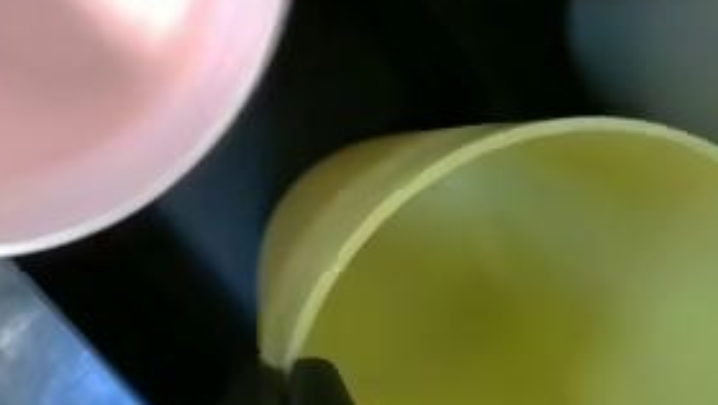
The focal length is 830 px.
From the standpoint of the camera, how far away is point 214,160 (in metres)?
0.182

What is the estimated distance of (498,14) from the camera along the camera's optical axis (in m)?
0.190

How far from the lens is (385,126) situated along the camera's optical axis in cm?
19.0

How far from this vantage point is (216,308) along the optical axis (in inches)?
7.45

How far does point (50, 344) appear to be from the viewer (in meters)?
0.183

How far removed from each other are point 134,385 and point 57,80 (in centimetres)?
7.5

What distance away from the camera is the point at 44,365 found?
0.183 m

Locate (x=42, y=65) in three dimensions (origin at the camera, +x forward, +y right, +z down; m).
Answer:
(0.154, -0.062, -0.027)

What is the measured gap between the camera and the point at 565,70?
196mm

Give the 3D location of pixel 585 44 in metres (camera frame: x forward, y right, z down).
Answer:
(0.189, 0.049, -0.035)

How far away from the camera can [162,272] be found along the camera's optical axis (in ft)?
0.607

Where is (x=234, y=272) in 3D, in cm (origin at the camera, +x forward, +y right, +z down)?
(18.8, -2.9, 1.6)

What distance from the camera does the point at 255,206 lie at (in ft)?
0.612
